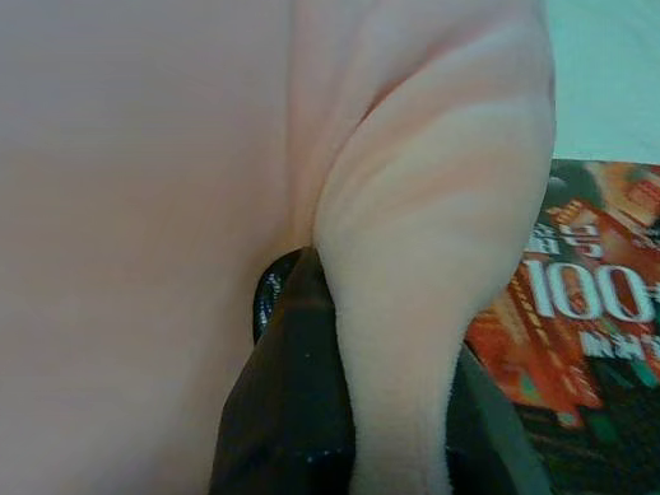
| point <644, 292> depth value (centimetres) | 22.1 |
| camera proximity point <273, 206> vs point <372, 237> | point <372, 237> |
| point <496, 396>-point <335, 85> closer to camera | point <496, 396> |
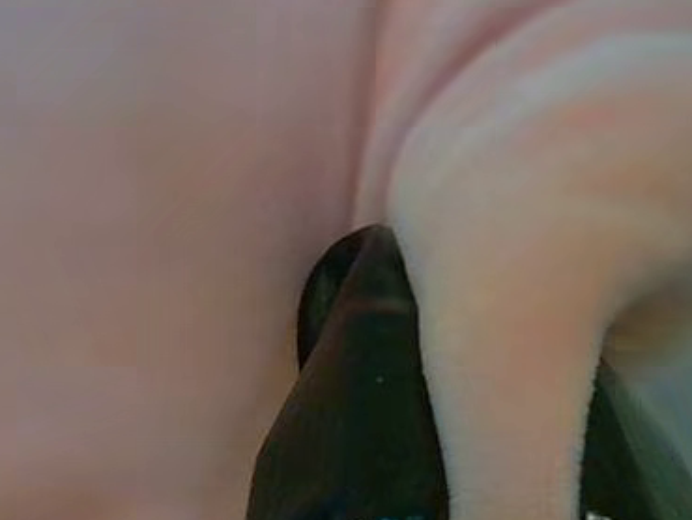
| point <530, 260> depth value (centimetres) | 6.5 |
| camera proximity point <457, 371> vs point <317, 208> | point <457, 371> |
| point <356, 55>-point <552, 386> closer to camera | point <552, 386> |
